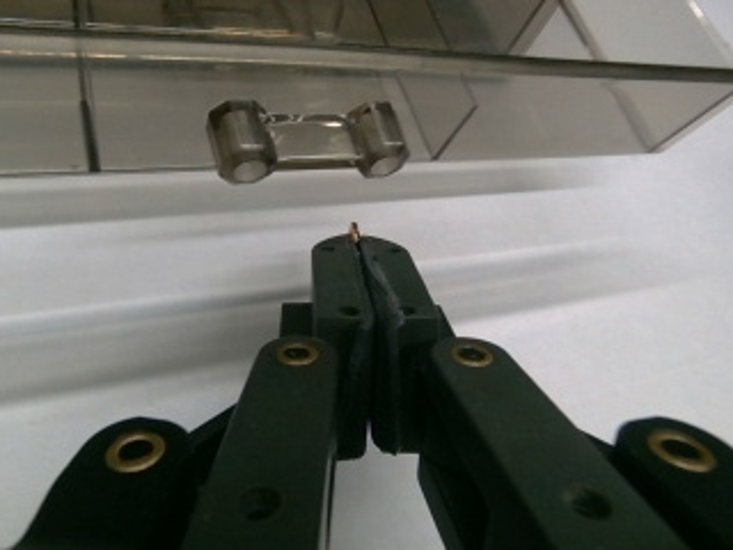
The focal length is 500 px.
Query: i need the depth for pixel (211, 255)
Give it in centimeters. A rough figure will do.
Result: 12 centimeters
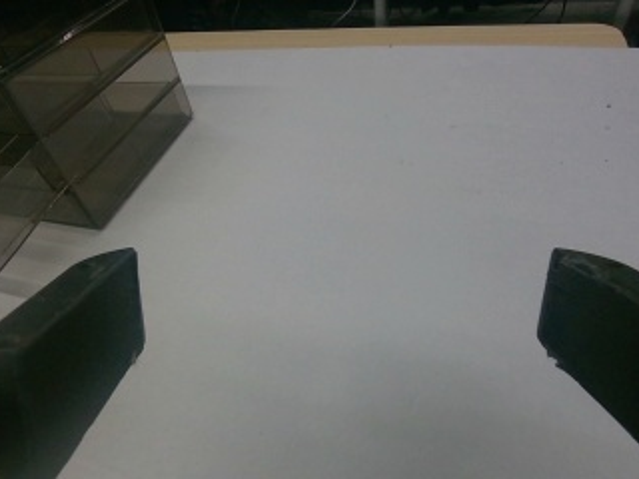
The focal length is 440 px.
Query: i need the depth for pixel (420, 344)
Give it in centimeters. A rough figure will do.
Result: 19 centimeters
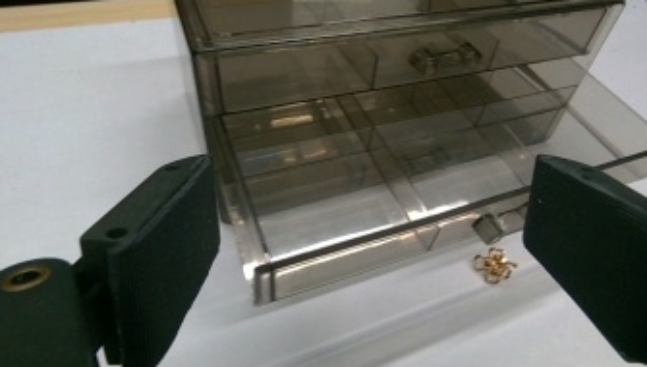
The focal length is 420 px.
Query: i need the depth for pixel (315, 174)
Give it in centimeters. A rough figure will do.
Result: 24 centimeters
